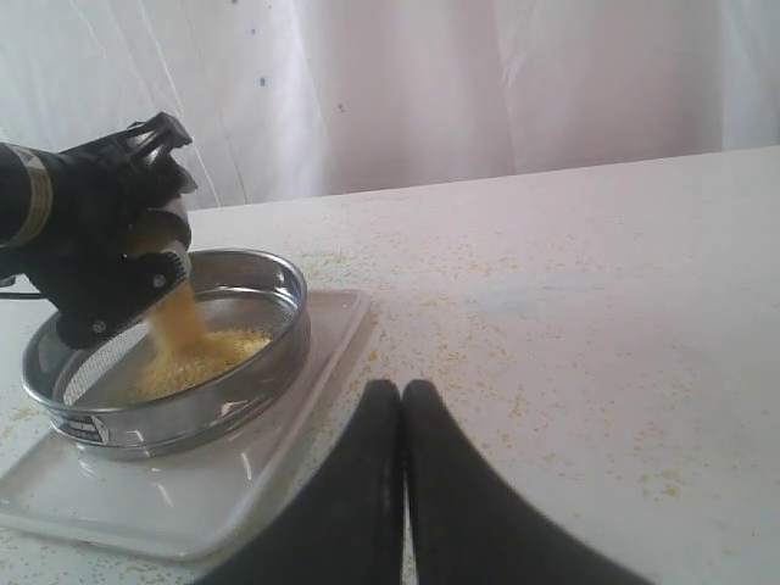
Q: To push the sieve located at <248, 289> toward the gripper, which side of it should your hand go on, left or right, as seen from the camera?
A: left
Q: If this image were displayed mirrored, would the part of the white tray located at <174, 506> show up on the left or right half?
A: right
